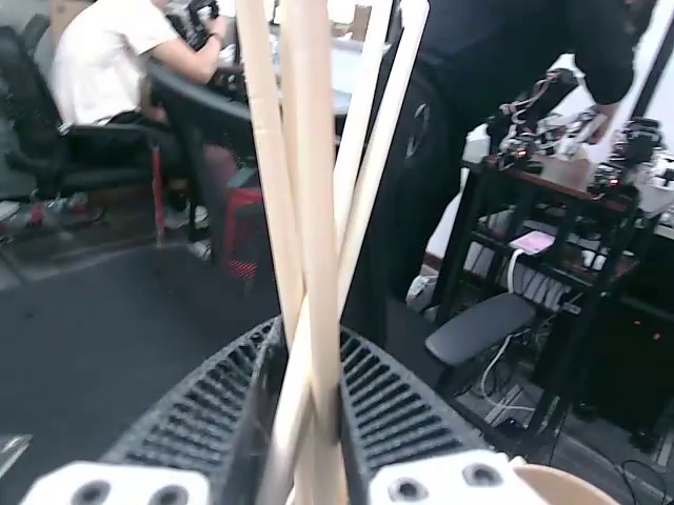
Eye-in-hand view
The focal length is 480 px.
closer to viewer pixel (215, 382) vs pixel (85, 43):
pixel (215, 382)
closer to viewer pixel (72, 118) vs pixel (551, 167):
pixel (551, 167)
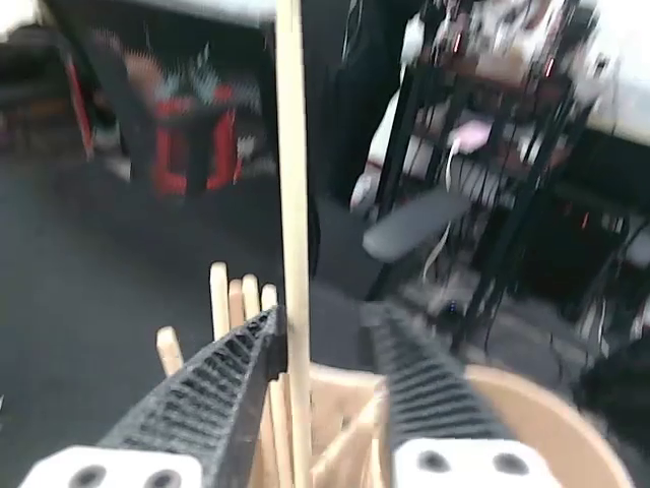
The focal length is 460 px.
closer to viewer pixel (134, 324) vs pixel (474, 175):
pixel (134, 324)
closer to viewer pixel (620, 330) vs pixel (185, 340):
pixel (185, 340)
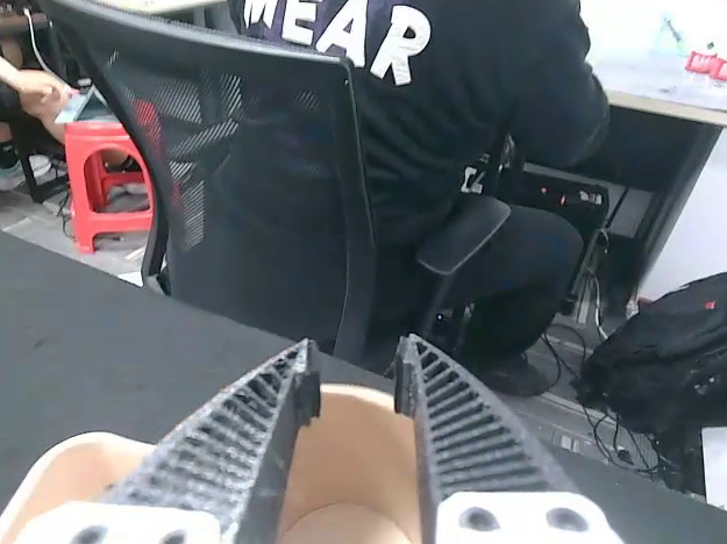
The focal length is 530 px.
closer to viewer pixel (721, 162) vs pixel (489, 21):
pixel (489, 21)
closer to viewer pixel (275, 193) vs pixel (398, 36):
pixel (398, 36)
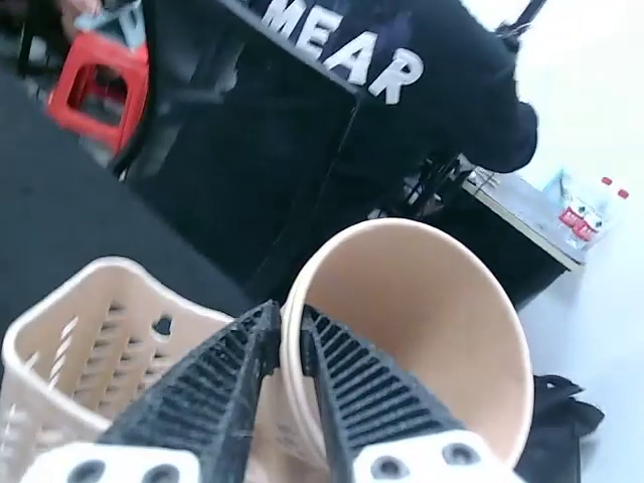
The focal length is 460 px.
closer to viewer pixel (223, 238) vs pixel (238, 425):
pixel (238, 425)
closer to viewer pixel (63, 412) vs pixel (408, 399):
pixel (408, 399)
